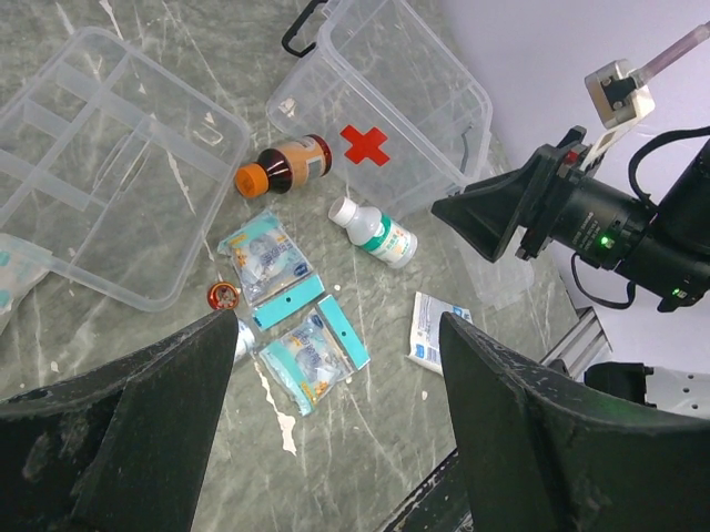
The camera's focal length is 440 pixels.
the white-capped bottle at <373, 232> L/R of the jaws:
right
remaining fingertip advance to the white-capped bottle at <373, 232> (inches):
9.6
